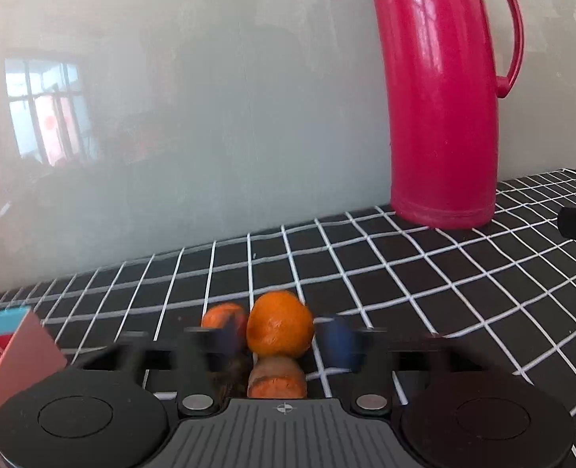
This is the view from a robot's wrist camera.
Which lies at the greater depth: the thermos at (444, 110) or the top tangerine at (279, 325)? Tell me briefly.
=> The thermos sits farther back.
Tell me how far into the scene the black checked cloth at (404, 289) sits, measured from the camera. Tell me briefly.
=> Approximately 21.6 cm.
I want to know how far point (114, 128) is from the camera. Tell me briefly.
=> Estimated at 29.7 cm.
Depth to point (302, 49), please. Tell me briefly.
=> Looks like 29.5 cm.
For this image, determine the depth of point (66, 63). Tell me briefly.
=> About 24.5 cm from the camera.
